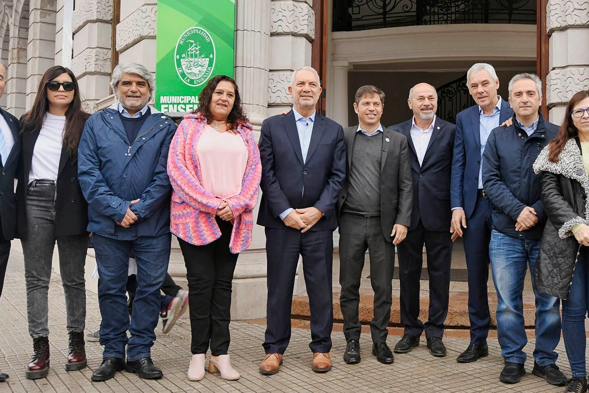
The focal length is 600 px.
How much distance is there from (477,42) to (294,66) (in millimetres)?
7200

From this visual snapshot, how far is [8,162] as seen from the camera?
4.16 m

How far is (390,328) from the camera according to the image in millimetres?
5779

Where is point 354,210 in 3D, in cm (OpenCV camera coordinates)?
(47, 11, 470)

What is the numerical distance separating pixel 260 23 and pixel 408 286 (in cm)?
329

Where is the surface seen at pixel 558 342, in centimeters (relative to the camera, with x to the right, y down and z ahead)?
(196, 108, 450)

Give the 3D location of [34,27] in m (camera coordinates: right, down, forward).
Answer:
(-5.61, -3.63, 12.99)

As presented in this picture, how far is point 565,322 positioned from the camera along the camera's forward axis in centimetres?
391

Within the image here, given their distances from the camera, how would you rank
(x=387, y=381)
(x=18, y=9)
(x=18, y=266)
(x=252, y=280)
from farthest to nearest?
(x=18, y=9), (x=18, y=266), (x=252, y=280), (x=387, y=381)

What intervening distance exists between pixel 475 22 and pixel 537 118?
32.1 feet

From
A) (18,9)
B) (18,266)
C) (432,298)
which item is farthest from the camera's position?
(18,9)

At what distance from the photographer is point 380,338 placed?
184 inches

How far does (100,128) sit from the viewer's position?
14.0 feet

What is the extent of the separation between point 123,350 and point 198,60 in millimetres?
3271

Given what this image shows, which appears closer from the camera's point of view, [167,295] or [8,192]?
[8,192]

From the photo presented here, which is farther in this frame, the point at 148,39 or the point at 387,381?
the point at 148,39

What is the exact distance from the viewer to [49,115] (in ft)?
14.6

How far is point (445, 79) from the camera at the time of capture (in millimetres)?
16411

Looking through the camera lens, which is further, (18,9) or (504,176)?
(18,9)

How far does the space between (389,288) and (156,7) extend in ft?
13.6

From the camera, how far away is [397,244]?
4.82 meters

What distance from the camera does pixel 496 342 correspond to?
5.23 m

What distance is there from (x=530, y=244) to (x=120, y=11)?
5972 millimetres
